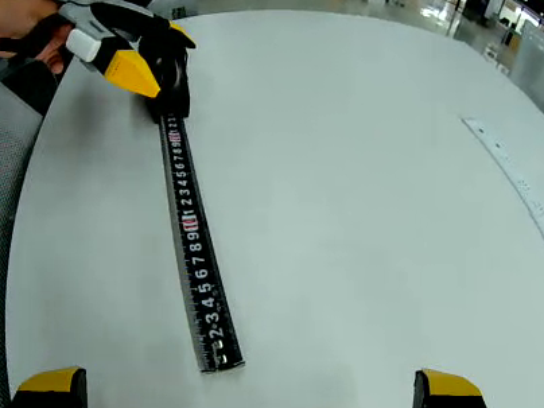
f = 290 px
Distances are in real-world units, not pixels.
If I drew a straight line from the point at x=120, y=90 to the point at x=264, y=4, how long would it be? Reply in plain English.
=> That's roughly 271.2 centimeters.
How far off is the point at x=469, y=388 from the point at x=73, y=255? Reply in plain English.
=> approx 25.7 centimeters
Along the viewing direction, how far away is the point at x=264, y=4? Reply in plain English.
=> Roughly 230.7 centimeters from the viewpoint.
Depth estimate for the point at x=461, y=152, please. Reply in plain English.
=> Looks like 27.6 centimeters.
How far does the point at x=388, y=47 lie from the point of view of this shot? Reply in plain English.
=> Somewhere near 41.4 centimeters.
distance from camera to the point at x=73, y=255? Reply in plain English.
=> The camera is 18.1 centimeters from the point at x=73, y=255.
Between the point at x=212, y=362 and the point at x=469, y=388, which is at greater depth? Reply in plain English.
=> My answer is the point at x=212, y=362.
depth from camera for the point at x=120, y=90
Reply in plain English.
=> The point at x=120, y=90 sits about 30.3 centimeters away.
